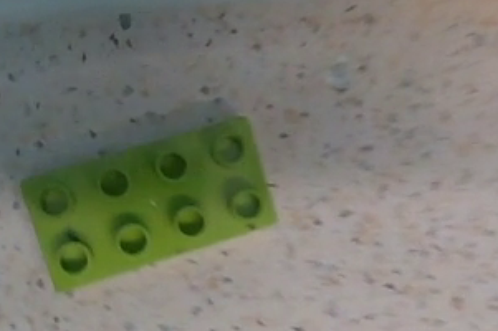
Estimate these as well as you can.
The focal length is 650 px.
Query: Can you confirm whether the loose green lego at (149, 202) is narrower than 1.5 centimeters?
Result: no
Query: answer left or right: which way must the loose green lego at (149, 202) move to be horizontally centred in the image?
Result: right
